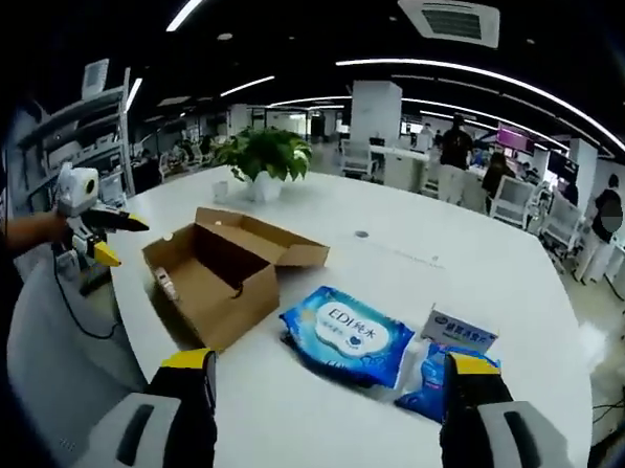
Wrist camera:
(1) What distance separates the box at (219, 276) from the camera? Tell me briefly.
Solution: Depth: 43.8 cm.
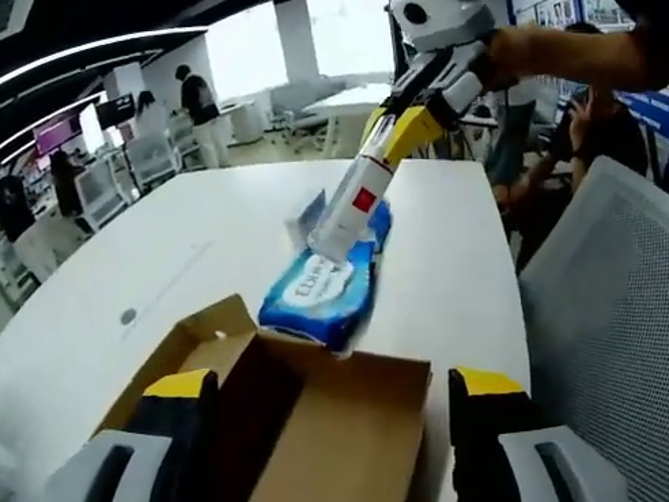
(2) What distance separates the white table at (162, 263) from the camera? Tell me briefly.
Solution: Depth: 53.1 cm.
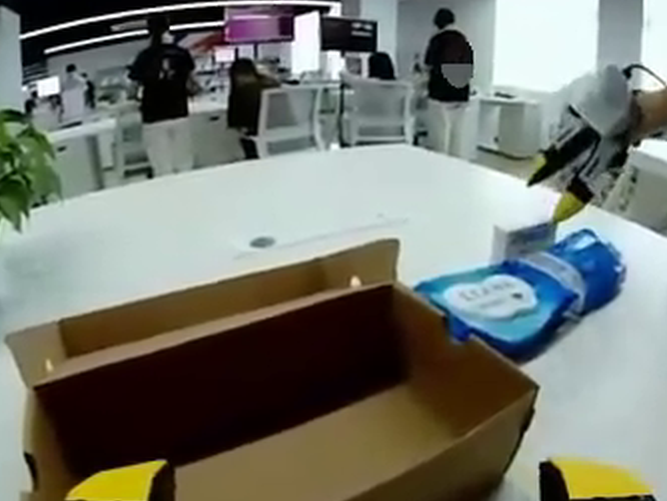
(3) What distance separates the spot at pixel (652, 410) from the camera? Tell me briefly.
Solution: Depth: 28.4 cm.
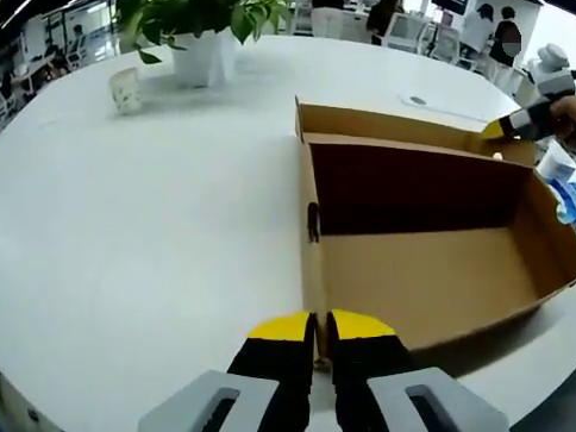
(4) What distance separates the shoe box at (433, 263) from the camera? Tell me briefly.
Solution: Depth: 20.4 cm.
